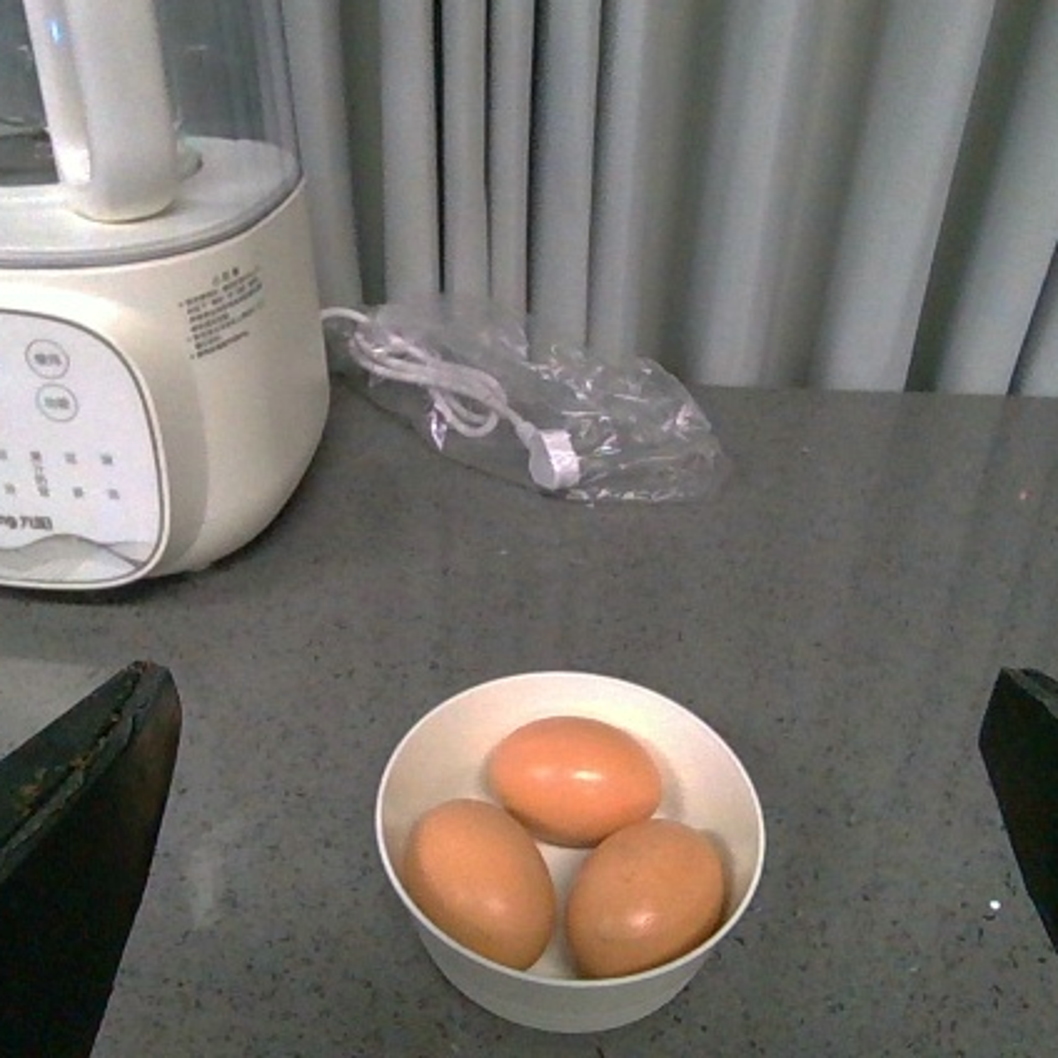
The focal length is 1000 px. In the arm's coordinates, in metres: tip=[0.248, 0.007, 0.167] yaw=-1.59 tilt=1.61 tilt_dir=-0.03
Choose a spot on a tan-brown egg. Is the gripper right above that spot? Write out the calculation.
Tan-brown egg: pixel (472, 872)
Where the gripper would land: below the image
Error right in the image ~ -0.015 m
Error up in the image ~ 0.123 m
Image right, in the arm's axes = (cos(yaw), sin(yaw)) = (cos(-1.59), sin(-1.59)) = (-0.019, -1.000)
Image up, in the arm's axes = (-sin(yaw), cos(yaw)) = (1.000, -0.019)
Move = error right * image right + error up * image up = -0.015 * (-0.019, -1.000) + 0.123 * (1.000, -0.019) = (0.123, 0.013) m
New position = tip + move = (0.248, 0.007) + (0.123, 0.013) = (0.371, 0.020) m
Length of the move = sqrt(0.123**2 + 0.013**2) = 0.124 m
Lined up (within 0.02 m)? 0.124 >= 0.02, so no
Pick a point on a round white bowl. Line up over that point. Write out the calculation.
Round white bowl: pixel (440, 759)
Where the gripper would land: below the image
Error right in the image ~ -0.026 m
Error up in the image ~ 0.175 m
Image right, in the arm's axes = (cos(yaw), sin(yaw)) = (cos(-1.59), sin(-1.59)) = (-0.019, -1.000)
Image up, in the arm's axes = (-sin(yaw), cos(yaw)) = (1.000, -0.019)
Move = error right * image right + error up * image up = -0.026 * (-0.019, -1.000) + 0.175 * (1.000, -0.019) = (0.175, 0.023) m
New position = tip + move = (0.248, 0.007) + (0.175, 0.023) = (0.423, 0.030) m
Length of the move = sqrt(0.175**2 + 0.023**2) = 0.177 m
Lined up before the move (within 0.02 m)? 0.177 >= 0.02, so no
